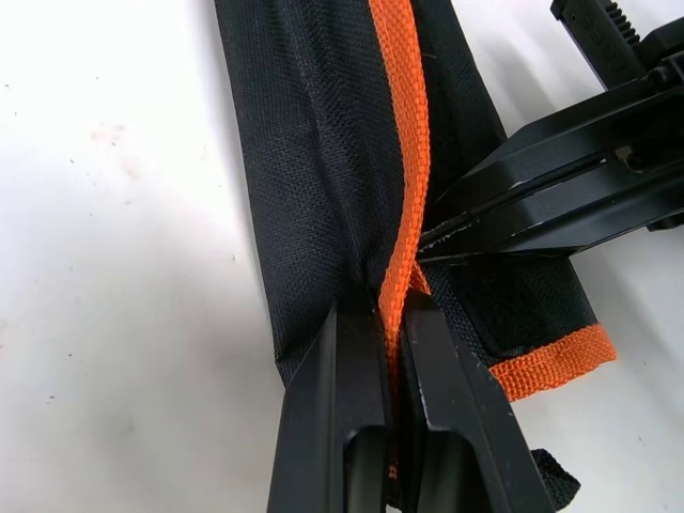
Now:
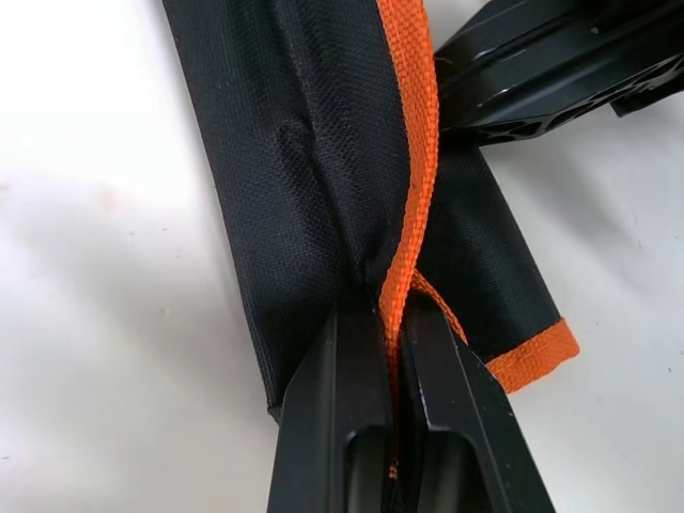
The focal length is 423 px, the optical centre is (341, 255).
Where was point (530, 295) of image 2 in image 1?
[570, 292]
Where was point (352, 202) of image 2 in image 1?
moved
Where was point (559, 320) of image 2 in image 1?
[595, 322]
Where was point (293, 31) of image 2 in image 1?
moved
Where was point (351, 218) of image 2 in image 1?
moved
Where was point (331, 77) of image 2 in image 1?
moved
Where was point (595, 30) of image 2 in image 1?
moved
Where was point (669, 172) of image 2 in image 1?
out of view
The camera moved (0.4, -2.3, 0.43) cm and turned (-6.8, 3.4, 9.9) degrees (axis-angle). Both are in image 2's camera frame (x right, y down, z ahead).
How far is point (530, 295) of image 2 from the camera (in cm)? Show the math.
Same point in image 1: (570, 292)
Lens distortion: small
With the camera's turn undone = (570, 292) rotated by (6.8, -3.4, -9.9) degrees = (538, 205)
Disparity in y = 205 - 295 = -90 px
Pixels from centre = 205 - 255 = -50 px
Depth = (focal length · move down - pixels from centre · move ahead) / disparity = (423 · (-2.3) - (-50) · 0.43) / (-90) = (-972.9 - (-21.5)) / (-90) = -951.4 / (-90) = 10.6 cm
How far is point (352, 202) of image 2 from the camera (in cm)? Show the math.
Same point in image 1: it moved, so can't triangulate
Depth by eye ≈ 9.5 cm
